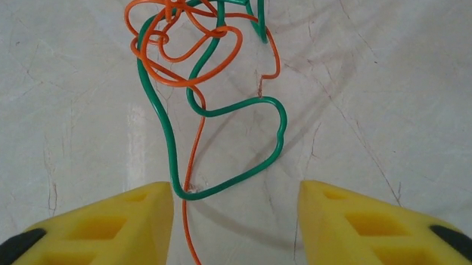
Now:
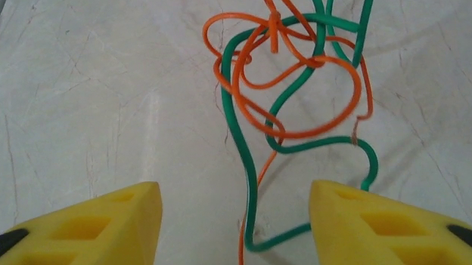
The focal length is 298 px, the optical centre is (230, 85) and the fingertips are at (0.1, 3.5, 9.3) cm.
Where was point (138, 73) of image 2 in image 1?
[86, 71]
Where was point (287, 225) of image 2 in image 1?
[222, 180]
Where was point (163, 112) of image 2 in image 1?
[111, 101]
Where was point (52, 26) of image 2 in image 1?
[3, 39]
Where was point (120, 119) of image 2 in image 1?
[72, 113]
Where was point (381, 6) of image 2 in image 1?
out of view
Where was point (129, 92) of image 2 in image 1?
[79, 89]
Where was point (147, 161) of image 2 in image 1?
[99, 146]
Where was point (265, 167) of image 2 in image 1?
[198, 134]
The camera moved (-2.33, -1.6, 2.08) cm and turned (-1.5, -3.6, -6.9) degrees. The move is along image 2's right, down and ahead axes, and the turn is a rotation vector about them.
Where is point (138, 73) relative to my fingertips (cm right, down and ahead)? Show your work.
Match in image 1: (86, 71)
Lens distortion: small
With the camera's turn undone = (86, 71) rotated by (1.5, 3.6, 6.9) degrees = (111, 48)
Shift in x = 111 − 138 = -27 px
Pixels from centre = 111 − 230 = -119 px
Depth = (focal length × move right − pixels from centre × move ahead) / shift = (298 × (-2.33) − (-119) × 2.08) / (-27) = (-694.34 − (-247.52)) / (-27) = -446.82 / (-27) = 16.5 cm
Right of the camera = (x − centre x) × depth / focal length = (138 − 230) × 16.5 / 298 = -5.1 cm
Down from the camera = (y − centre y) × depth / focal length = (73 − 85) × 16.5 / 298 = -0.7 cm
From the fingertips = (right, down, depth) − fingertips = (-5.1, -0.7, 16.5) − (0.1, 3.5, 9.3) = (-5.2, -4.2, 7.2) cm
Would the fingertips close on that exact spot? no
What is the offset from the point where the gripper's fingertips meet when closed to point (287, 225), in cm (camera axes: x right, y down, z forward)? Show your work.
Match in image 1: (222, 180)
Lens distortion: small
With the camera's turn undone = (222, 180) rotated by (1.5, 3.6, 6.9) degrees = (230, 171)
Shift in x = 230 − 287 = -57 px
Pixels from centre = 230 − 230 = 0 px
Depth = (focal length × move right − pixels from centre × move ahead) / shift = (298 × (-2.33) − 0 × 2.08) / (-57) = (-694.34 − 0) / (-57) = -694.34 / (-57) = 12.2 cm
Right of the camera = (x − centre x) × depth / focal length = (287 − 230) × 12.2 / 298 = 2.3 cm
Down from the camera = (y − centre y) × depth / focal length = (225 − 85) × 12.2 / 298 = 5.7 cm
From the fingertips = (right, down, depth) − fingertips = (2.3, 5.7, 12.2) − (0.1, 3.5, 9.3) = (2.2, 2.2, 2.9) cm
Would the fingertips close on that exact spot? no
